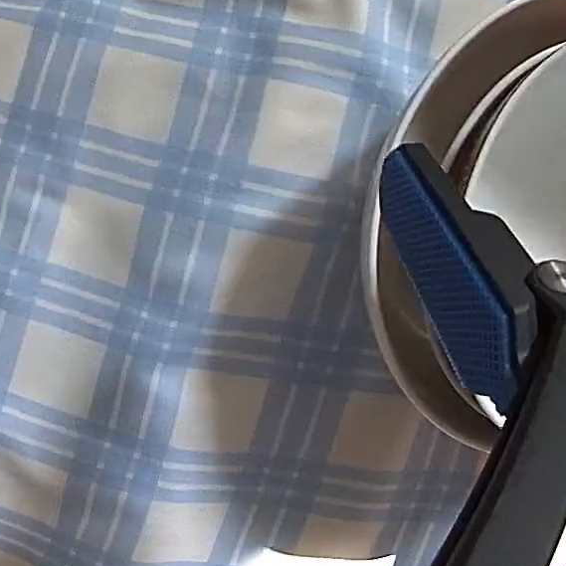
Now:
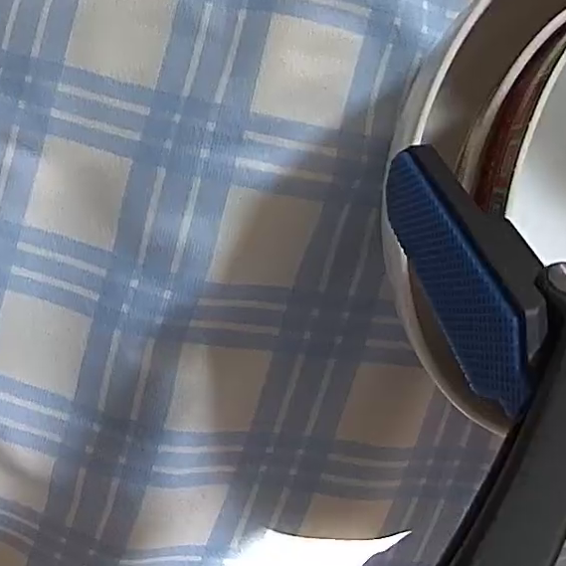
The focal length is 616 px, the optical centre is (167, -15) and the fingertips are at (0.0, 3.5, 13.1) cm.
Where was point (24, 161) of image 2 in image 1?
[49, 207]
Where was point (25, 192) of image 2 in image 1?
[49, 234]
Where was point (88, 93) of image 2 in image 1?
[106, 148]
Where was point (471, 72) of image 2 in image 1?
[438, 126]
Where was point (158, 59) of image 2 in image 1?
[168, 118]
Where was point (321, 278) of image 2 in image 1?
[313, 311]
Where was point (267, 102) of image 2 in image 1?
[263, 156]
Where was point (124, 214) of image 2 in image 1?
[137, 254]
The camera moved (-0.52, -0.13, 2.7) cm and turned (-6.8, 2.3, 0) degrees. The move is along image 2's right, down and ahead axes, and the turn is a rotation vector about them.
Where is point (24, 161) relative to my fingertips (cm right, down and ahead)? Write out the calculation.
Match in image 1: (49, 207)
Lens distortion: too large to triangulate
Depth ≈ 17.5 cm
Right of the camera ≈ -4.3 cm
Down from the camera ≈ 5.3 cm
From the fingertips = (right, down, depth) − fingertips = (-4.3, 5.3, 17.5) − (0.0, 3.5, 13.1) = (-4.3, 1.8, 4.4) cm
Would closing now pinch that exact spot? no
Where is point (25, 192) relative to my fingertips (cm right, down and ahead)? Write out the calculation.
Match in image 1: (49, 234)
Lens distortion: too large to triangulate
Depth ≈ 17.2 cm
Right of the camera ≈ -4.2 cm
Down from the camera ≈ 6.1 cm
From the fingertips = (right, down, depth) − fingertips = (-4.2, 6.1, 17.2) − (0.0, 3.5, 13.1) = (-4.2, 2.6, 4.1) cm
Would closing now pinch that exact spot? no
